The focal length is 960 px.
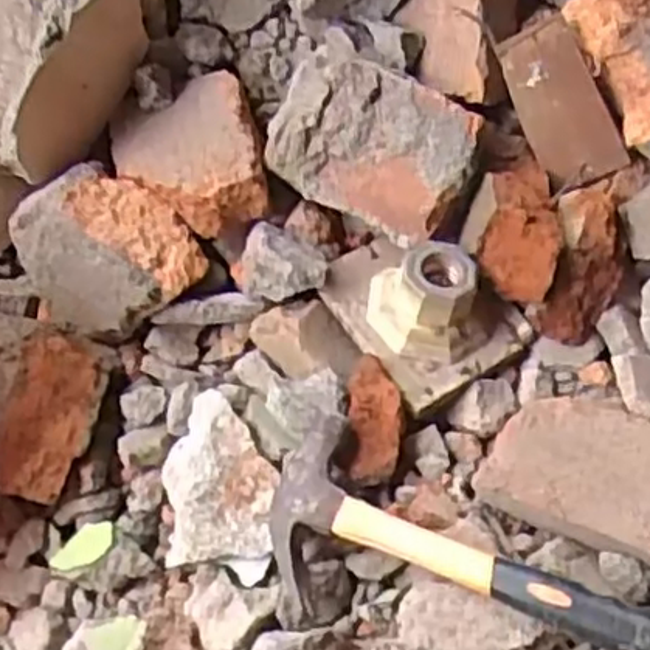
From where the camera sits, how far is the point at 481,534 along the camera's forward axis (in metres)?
0.61

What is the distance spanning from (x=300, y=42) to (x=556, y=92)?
0.21m

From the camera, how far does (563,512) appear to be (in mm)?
590

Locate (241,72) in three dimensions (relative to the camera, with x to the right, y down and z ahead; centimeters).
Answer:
(-6.6, -20.1, 75.8)

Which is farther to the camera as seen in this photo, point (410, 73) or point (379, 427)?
point (410, 73)

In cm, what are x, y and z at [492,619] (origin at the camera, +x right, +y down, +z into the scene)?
(9.7, 16.9, 56.0)

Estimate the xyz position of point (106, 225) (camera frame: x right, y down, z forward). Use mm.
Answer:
(-155, -71, 693)

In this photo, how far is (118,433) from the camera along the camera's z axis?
0.71 meters

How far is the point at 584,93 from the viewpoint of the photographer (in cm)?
66.5

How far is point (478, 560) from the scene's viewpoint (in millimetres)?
564

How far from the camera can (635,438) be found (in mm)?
609

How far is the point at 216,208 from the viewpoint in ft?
2.26

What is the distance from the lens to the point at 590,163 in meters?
0.69

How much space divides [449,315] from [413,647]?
213 mm

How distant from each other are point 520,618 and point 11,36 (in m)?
0.51

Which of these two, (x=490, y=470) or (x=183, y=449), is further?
(x=183, y=449)

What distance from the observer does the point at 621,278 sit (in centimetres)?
66.4

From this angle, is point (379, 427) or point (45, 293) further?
point (45, 293)

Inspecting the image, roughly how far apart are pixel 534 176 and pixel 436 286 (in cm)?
11.5

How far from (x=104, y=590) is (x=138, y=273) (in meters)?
0.21

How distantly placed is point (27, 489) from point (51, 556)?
5.1 centimetres
